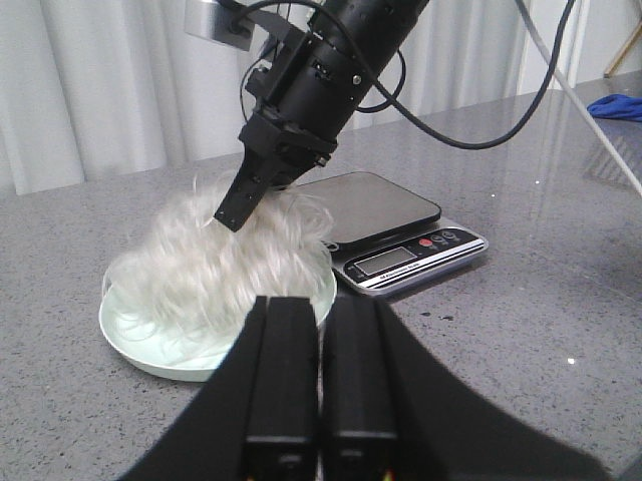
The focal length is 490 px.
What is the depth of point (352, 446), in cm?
7.6
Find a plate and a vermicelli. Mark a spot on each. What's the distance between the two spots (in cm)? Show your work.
Plate: at (170, 360), depth ≈ 34.2 cm
Vermicelli: at (222, 265), depth ≈ 36.1 cm
Difference in the image plane ≈ 7.1 cm
Depth difference = 36.1 − 34.2 = 1.9 cm
Straight-line distance = √(difference in the image plane² + depth difference²) = √(7.1² + 1.9²) = 7.3 cm
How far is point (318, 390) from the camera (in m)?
0.09
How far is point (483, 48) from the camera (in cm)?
100.5
